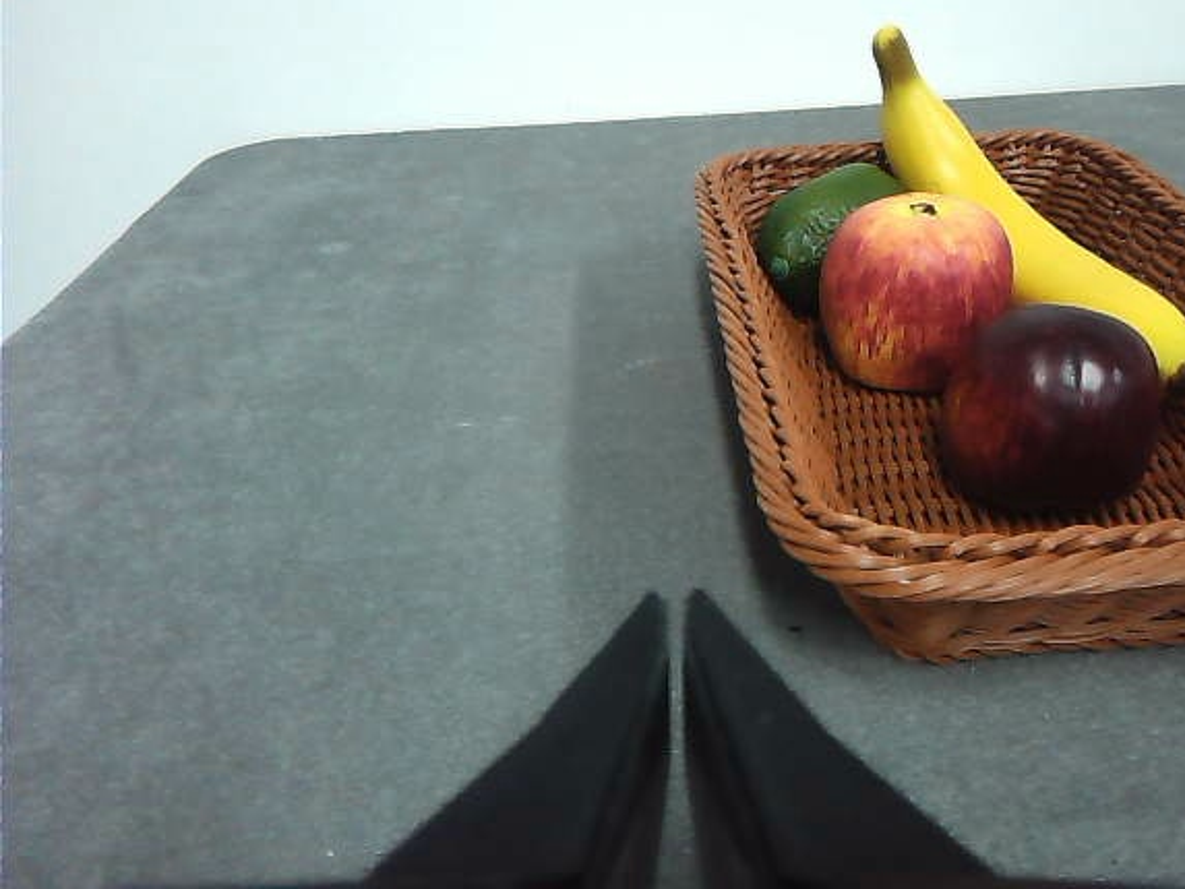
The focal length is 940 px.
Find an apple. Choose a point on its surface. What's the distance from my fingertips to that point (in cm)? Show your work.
Where the fingertips would meet: at (684, 619), depth ≈ 12.3 cm
Apple: at (917, 263), depth ≈ 32.2 cm
Forward = object depth - fingertip depth = 32.2 - 12.3 = 19.9 cm
Right of the fingertips ≈ 8.1 cm
Down from the fingertips ≈ -7.4 cm
Distance = √(forward² + right² + down²) = √(19.9² + 8.1² + (-7.4)²) = 22.7 cm
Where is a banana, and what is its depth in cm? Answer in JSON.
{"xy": [935, 156], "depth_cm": 40.0}
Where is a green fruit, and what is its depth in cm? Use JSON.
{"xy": [801, 222], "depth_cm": 39.0}
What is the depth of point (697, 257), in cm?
49.6
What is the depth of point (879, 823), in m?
0.07
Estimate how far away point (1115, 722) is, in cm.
24.5
